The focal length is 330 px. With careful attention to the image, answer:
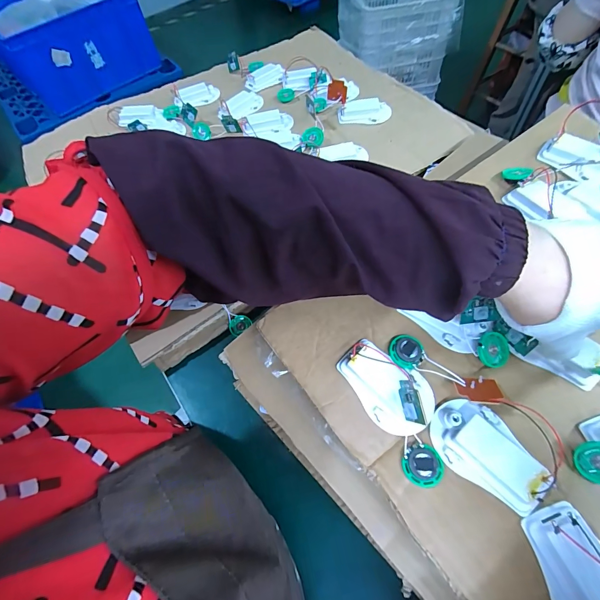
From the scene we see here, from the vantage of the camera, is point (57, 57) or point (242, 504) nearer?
point (242, 504)

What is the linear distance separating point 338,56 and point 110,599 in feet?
2.49

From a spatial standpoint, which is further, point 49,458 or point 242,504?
point 242,504

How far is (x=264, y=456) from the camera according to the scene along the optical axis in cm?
35.5

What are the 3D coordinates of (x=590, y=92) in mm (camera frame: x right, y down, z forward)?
(559, -399, 643)

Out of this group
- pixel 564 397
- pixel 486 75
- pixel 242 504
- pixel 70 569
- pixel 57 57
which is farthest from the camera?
pixel 57 57

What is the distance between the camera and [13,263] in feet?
0.48

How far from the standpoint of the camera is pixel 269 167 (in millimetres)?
182

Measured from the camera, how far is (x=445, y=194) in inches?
7.14

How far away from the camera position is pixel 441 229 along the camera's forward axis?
0.578 feet

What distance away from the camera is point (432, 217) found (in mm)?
177

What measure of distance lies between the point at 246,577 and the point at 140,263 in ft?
0.59

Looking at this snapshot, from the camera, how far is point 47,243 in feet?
0.50

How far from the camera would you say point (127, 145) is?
7.17 inches

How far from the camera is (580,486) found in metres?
0.23

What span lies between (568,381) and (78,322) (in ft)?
1.11

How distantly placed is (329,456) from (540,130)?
41.5 centimetres

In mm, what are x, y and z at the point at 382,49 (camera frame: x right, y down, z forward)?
(297, -898, 1198)

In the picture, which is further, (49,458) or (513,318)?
(513,318)

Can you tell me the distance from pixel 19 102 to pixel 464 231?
2715 millimetres

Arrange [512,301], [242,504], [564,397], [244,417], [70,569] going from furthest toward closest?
[244,417], [564,397], [242,504], [512,301], [70,569]

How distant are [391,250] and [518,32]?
161.2 cm

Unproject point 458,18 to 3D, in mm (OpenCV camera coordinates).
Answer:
(518, -923, 1095)
